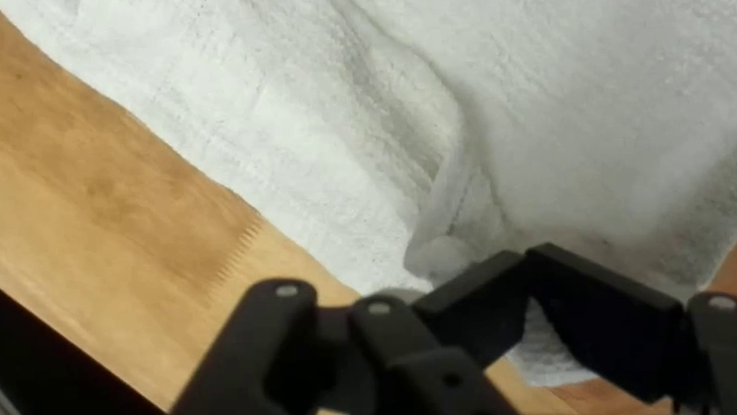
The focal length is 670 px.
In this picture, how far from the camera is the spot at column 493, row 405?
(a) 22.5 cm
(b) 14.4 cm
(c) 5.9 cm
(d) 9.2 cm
d
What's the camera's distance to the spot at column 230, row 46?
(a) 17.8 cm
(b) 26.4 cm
b
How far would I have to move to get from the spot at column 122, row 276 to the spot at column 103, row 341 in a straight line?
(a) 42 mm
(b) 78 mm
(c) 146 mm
a
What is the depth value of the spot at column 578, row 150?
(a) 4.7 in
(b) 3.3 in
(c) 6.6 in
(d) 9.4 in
d
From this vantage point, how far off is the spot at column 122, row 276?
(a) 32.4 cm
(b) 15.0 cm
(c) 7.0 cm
a
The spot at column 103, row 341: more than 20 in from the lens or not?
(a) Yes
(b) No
b
